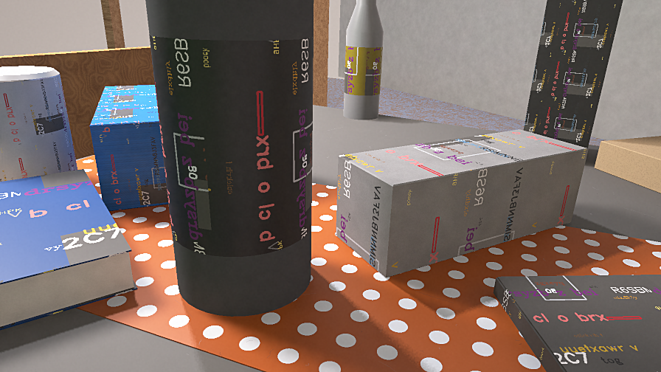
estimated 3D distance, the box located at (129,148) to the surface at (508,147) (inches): 12.4
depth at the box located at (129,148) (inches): 15.2
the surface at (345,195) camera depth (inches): 13.4
